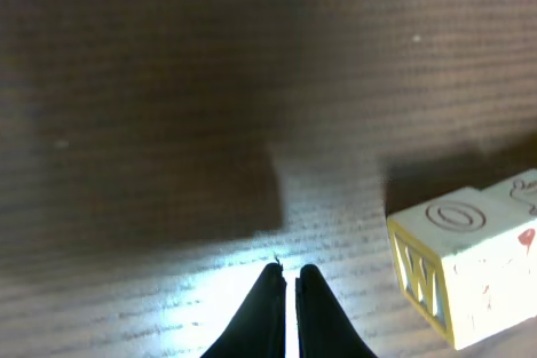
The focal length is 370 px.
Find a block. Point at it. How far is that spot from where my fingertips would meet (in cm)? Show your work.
Where the fingertips would meet: at (287, 283), depth ~ 9.5 cm
Block: at (465, 241), depth ~ 9.8 cm
Ahead = object depth - fingertip depth = 9.8 - 9.5 = 0.3 cm
Right of the fingertips ~ 4.7 cm
Down from the fingertips ~ -1.0 cm
Distance = sqrt(ahead**2 + right**2 + down**2) = sqrt(0.3**2 + 4.7**2 + (-1.0)**2) = 4.8 cm
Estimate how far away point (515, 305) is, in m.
0.103
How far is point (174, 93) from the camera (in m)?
0.097
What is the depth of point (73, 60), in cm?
9.0
